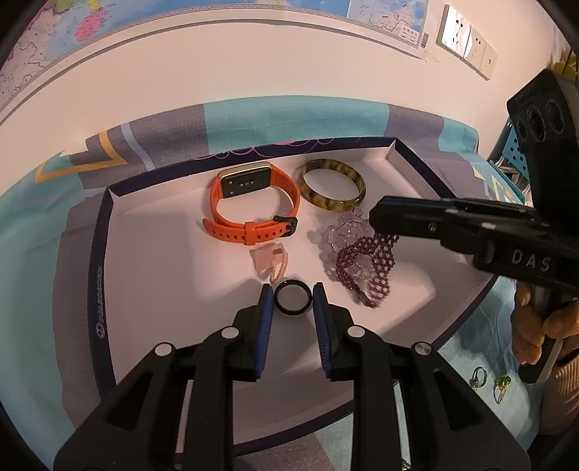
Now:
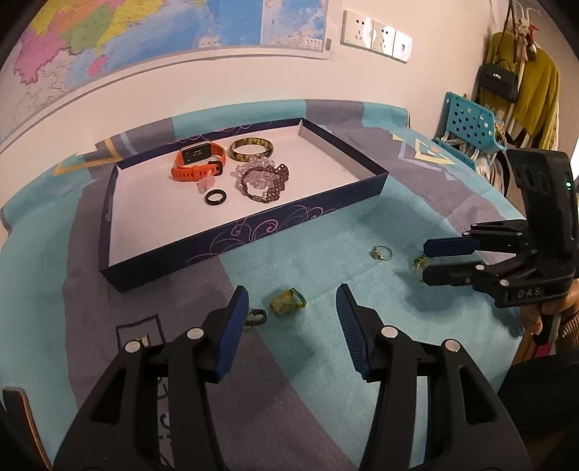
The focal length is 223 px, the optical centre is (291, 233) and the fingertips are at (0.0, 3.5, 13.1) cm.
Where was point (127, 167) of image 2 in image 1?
[128, 193]
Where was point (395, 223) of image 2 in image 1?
[493, 330]
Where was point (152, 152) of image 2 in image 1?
[167, 171]
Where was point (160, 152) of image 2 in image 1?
[185, 171]
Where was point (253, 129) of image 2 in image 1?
[334, 146]
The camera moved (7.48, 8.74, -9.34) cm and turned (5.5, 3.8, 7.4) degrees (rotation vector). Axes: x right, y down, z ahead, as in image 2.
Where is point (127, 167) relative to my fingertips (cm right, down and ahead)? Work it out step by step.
Match in image 1: (128, 193)
Lens distortion: too large to triangulate
Depth by eye ~ 22.9 cm
Right of the camera ~ -21.9 cm
Down from the camera ~ -8.9 cm
From the fingertips = (right, down, depth) - fingertips = (-21.9, -8.9, 22.9) - (0.0, 3.5, 13.1) = (-21.9, -12.4, 9.8) cm
Between the fingers? no
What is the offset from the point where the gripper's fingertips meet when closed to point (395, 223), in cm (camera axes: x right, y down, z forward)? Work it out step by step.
Match in image 1: (493, 330)
Lens distortion: too large to triangulate
Depth by eye ~ 22.1 cm
Right of the camera ~ 11.2 cm
Down from the camera ~ -1.1 cm
From the fingertips = (right, down, depth) - fingertips = (11.2, -1.1, 22.1) - (0.0, 3.5, 13.1) = (11.2, -4.6, 9.0) cm
Between the fingers? no
